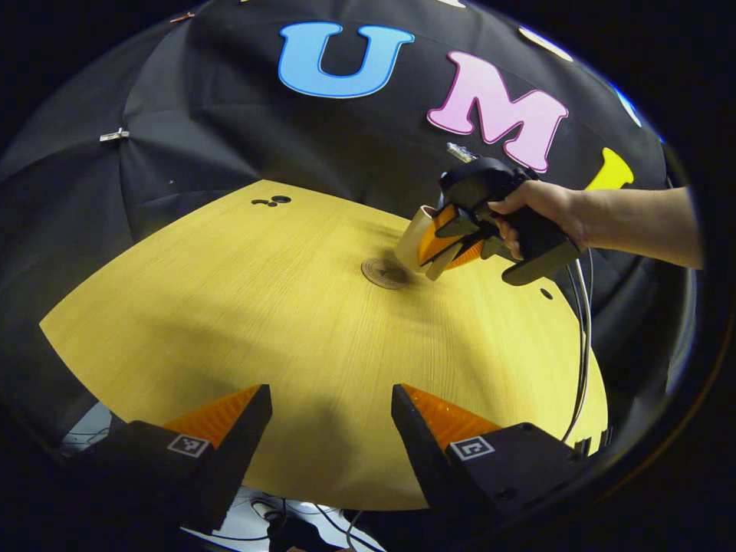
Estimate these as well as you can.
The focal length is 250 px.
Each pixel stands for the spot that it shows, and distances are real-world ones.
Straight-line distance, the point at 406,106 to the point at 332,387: 66.2 centimetres.
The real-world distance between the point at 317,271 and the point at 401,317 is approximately 16.2 centimetres.
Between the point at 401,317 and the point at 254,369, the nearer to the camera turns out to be the point at 254,369.
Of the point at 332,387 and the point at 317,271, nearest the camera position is the point at 332,387.
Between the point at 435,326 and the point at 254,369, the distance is 27.8 centimetres.
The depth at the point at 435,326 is 37.8 centimetres.
